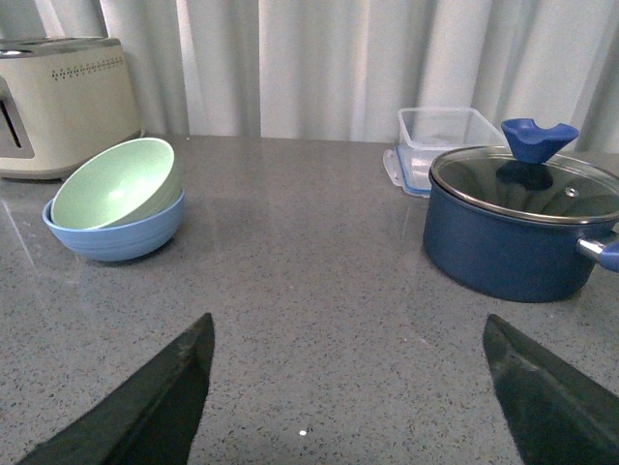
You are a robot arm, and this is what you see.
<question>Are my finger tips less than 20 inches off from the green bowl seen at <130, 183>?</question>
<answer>yes</answer>
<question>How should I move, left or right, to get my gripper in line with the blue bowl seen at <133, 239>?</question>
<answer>left</answer>
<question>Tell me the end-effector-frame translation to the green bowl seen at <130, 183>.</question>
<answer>left: 8.5 inches / down: 3.9 inches / forward: 13.3 inches</answer>
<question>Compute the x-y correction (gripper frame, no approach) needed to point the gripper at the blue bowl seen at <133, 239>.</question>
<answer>left: 6.8 inches / down: 4.4 inches</answer>
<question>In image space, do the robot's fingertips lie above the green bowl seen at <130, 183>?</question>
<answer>no</answer>
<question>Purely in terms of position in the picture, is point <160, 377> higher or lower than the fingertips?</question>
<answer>lower</answer>
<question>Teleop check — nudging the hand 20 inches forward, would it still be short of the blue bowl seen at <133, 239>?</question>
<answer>no</answer>
